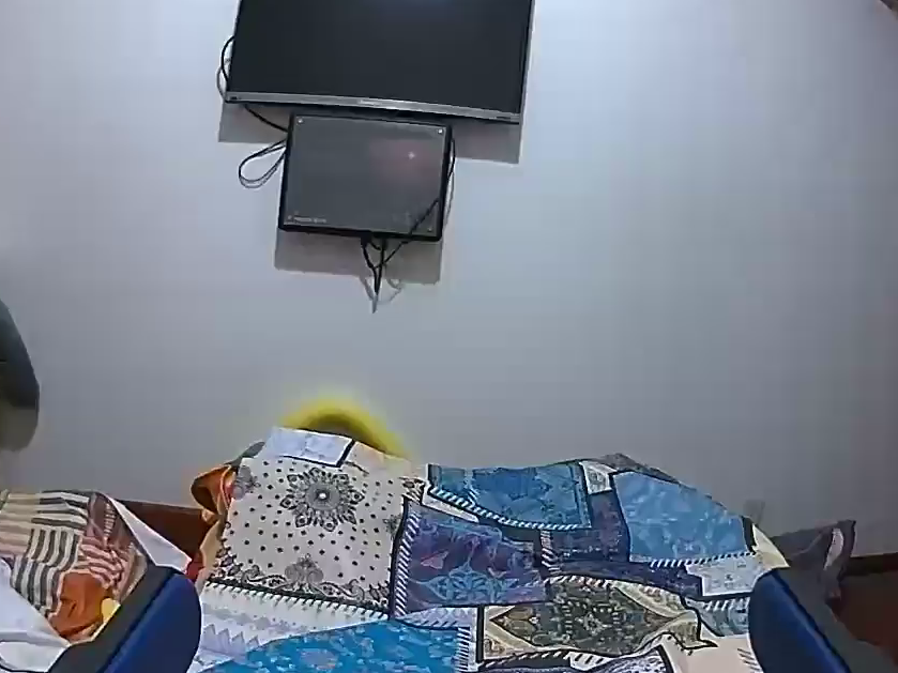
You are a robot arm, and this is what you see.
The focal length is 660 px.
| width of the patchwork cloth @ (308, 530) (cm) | 21.5 |
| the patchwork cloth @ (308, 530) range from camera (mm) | 783 |
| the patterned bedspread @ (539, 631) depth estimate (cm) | 64.0 |
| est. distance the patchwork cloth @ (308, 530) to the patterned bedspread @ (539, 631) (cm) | 31.6 |
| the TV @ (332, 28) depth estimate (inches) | 56.0 |
